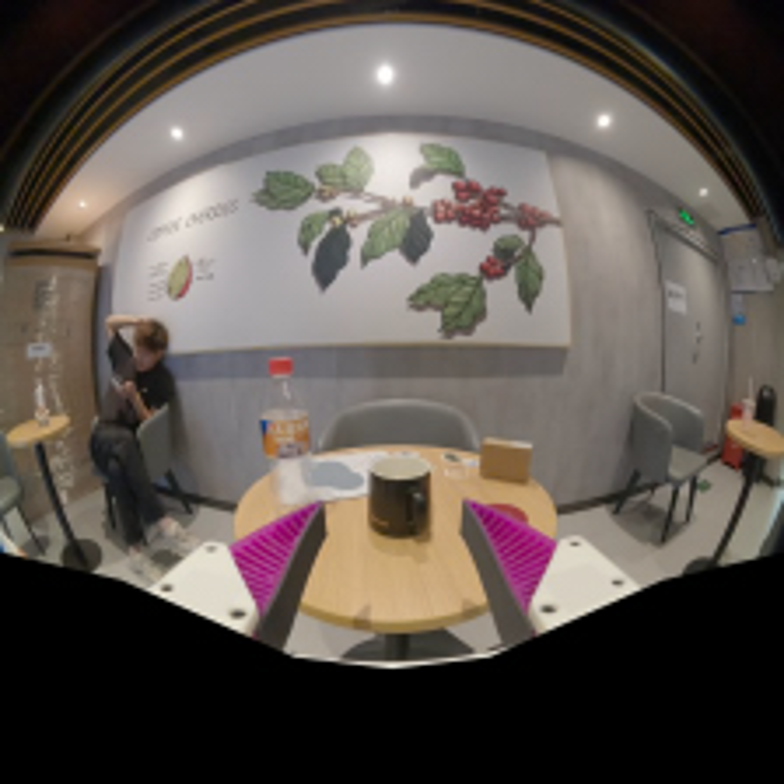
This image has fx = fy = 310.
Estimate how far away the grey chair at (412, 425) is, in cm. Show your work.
Real size ≈ 58.9 cm
Endpoints: (330, 425), (474, 425)
Apparent size = 474 - 330 = 144 px
Depth = focal length · real size / apparent size = 310 · 58.9 / 144 = 126.8 cm
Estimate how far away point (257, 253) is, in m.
1.390
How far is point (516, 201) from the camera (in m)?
1.308
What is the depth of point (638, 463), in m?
1.319
